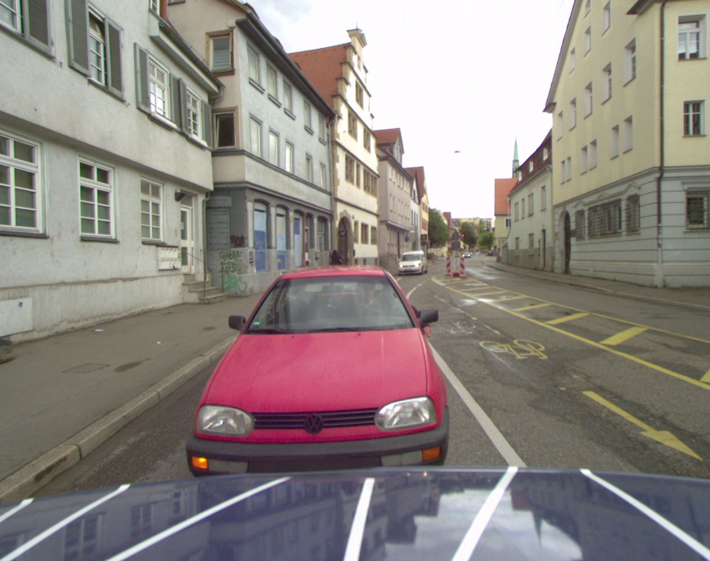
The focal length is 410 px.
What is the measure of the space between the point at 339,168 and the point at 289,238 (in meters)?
8.22

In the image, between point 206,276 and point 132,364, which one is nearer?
point 132,364

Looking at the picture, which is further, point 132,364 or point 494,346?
point 494,346

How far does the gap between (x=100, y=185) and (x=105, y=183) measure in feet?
0.57

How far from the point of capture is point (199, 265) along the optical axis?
1344 cm

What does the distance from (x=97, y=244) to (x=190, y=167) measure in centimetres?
436

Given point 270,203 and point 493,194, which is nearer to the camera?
point 270,203

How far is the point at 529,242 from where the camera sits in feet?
110

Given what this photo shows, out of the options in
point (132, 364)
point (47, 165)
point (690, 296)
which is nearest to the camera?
point (132, 364)

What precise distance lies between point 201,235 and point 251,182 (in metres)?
2.61

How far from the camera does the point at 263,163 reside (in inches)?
606

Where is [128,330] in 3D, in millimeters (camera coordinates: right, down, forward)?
(-4703, 1025, 8922)

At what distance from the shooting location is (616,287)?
16.4 metres

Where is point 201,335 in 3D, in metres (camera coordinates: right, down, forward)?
(-3.02, 1.08, 8.44)

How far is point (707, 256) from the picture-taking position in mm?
14711

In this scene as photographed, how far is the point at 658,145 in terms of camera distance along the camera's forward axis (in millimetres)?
14611

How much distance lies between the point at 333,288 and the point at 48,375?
14.7ft

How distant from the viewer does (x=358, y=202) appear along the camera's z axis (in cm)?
2834

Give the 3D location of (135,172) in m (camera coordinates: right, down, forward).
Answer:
(-5.16, -2.57, 9.89)

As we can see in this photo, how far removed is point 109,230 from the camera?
30.6 feet

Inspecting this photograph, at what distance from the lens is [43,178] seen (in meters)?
7.43

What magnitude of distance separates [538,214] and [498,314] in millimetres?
23059

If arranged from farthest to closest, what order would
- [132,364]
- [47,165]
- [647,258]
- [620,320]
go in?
[647,258]
[620,320]
[47,165]
[132,364]
